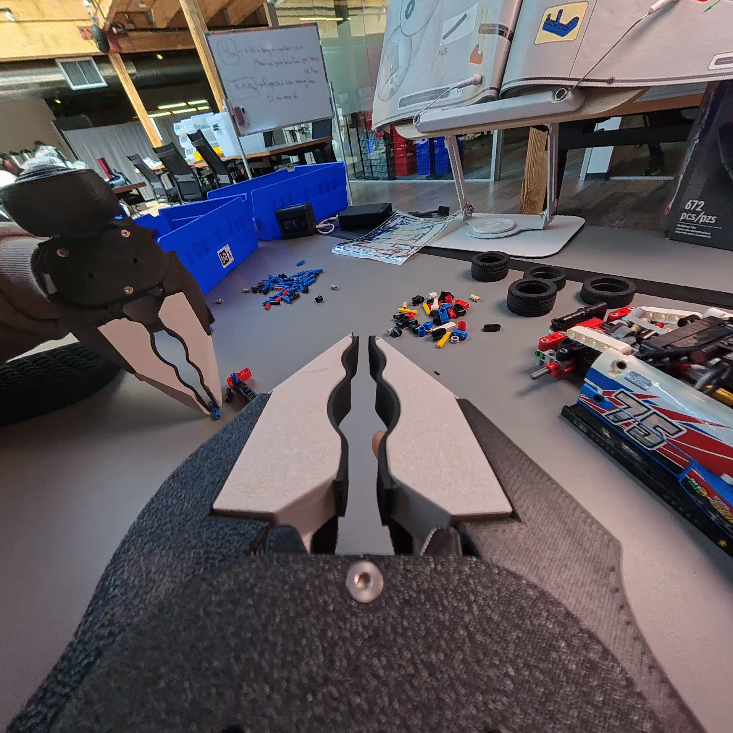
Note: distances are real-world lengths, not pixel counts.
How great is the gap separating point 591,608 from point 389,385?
6.7cm

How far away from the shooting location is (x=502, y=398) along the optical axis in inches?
9.13

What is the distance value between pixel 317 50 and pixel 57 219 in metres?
3.51

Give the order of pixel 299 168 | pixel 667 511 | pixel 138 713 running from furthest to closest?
pixel 299 168
pixel 667 511
pixel 138 713

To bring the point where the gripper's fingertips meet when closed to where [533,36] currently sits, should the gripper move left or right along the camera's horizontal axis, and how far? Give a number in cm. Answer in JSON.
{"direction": "right", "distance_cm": 16.6}

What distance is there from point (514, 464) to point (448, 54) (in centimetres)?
53.2

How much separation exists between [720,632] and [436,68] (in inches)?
22.66

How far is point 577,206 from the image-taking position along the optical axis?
8.308 ft

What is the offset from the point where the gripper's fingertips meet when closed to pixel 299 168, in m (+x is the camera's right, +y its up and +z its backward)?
(-0.190, 0.545, -0.716)

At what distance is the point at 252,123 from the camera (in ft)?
8.48

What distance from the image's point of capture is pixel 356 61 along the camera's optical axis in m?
4.44

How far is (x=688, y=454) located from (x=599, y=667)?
6.65 inches

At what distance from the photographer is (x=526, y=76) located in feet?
1.03

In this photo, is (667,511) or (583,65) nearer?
(667,511)

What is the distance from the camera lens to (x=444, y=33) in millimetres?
391

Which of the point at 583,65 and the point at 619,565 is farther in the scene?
the point at 583,65

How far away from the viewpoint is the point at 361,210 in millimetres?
646

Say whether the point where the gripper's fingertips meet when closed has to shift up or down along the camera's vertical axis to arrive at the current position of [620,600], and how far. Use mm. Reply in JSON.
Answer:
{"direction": "down", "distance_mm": 53}

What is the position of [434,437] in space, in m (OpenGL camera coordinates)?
(0.018, -0.019, -0.081)

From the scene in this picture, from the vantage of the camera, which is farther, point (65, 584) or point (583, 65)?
point (583, 65)

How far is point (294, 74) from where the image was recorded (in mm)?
2561

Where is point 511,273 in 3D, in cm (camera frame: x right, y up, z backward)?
(18.1, 11.6, -38.2)

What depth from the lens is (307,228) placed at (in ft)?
2.16

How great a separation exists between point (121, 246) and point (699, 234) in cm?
57.8

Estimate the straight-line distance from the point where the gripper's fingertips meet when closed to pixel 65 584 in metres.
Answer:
0.23

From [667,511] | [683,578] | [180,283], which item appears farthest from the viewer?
[180,283]

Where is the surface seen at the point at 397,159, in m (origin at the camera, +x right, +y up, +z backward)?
(0.504, 3.315, -4.922)
